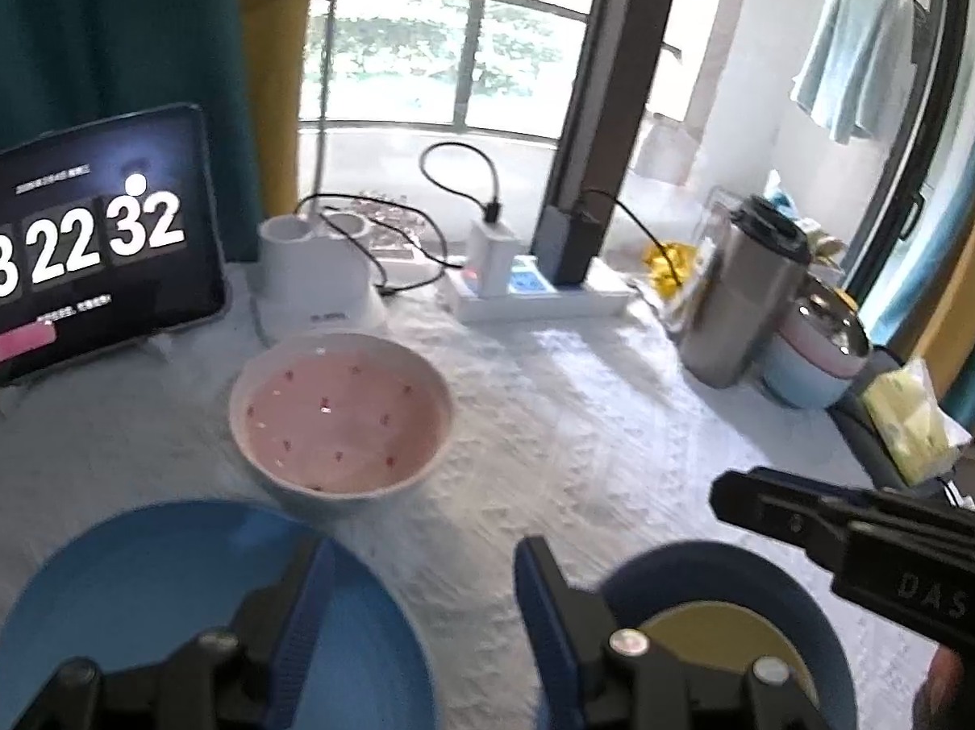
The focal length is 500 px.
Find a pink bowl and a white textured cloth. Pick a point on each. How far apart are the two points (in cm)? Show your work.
Pink bowl: at (347, 416), depth ≈ 30.6 cm
White textured cloth: at (584, 441), depth ≈ 33.3 cm
Offset in the image plane ≈ 16.1 cm
Depth offset = 33.3 - 30.6 = 2.7 cm
Total distance = √(offset in the image plane² + depth offset²) = √(16.1² + 2.7²) = 16.3 cm
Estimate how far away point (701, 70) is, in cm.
144.4
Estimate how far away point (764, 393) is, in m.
0.402
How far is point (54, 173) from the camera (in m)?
0.249
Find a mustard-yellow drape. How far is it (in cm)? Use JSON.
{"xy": [280, 74], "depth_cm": 28.7}
